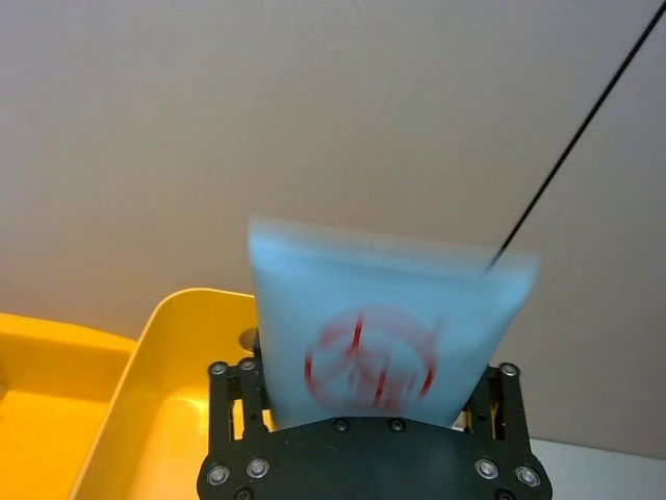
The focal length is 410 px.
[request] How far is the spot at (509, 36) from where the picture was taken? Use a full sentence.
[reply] The spot at (509, 36) appears at a camera distance of 20.9 centimeters.
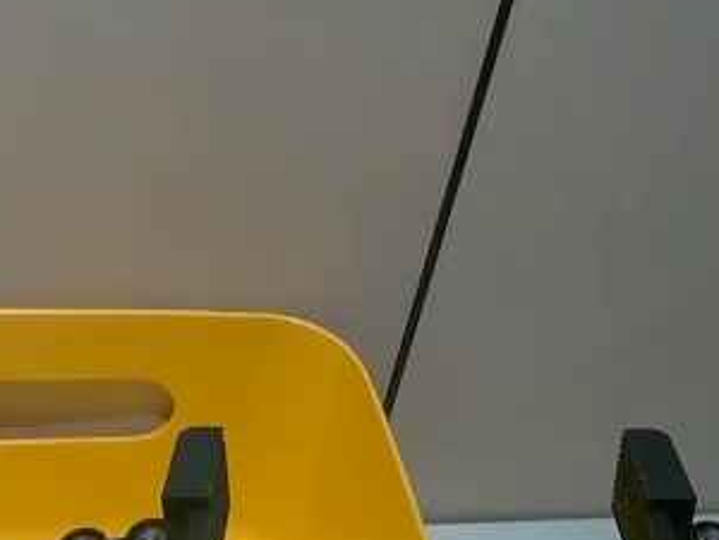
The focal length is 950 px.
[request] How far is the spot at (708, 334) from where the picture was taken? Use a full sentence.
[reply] The spot at (708, 334) appears at a camera distance of 37.7 centimeters.
